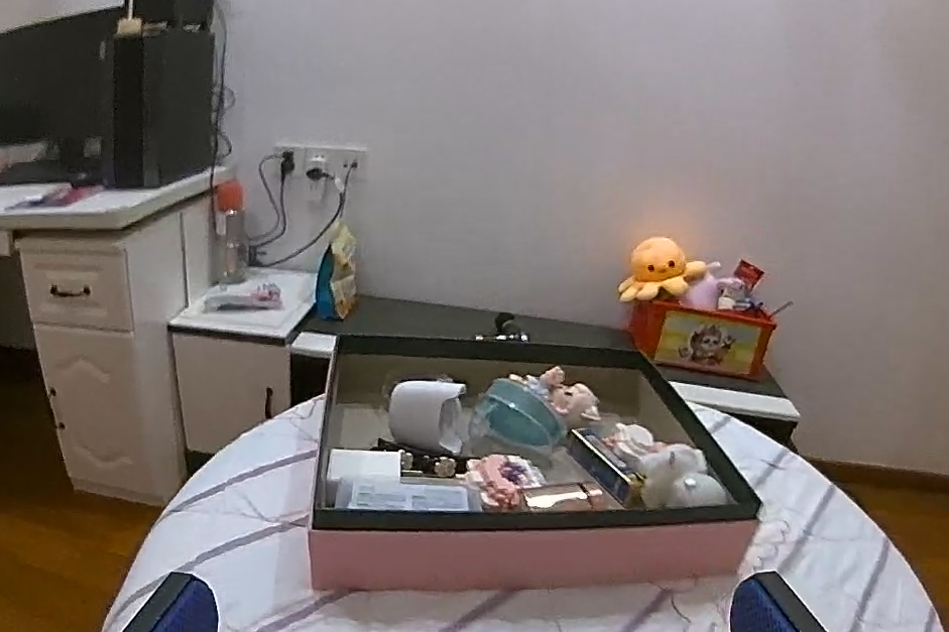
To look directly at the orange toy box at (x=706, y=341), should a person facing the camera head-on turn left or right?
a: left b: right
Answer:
a: left
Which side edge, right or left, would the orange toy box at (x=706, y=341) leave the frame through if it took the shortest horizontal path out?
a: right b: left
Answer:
a: right
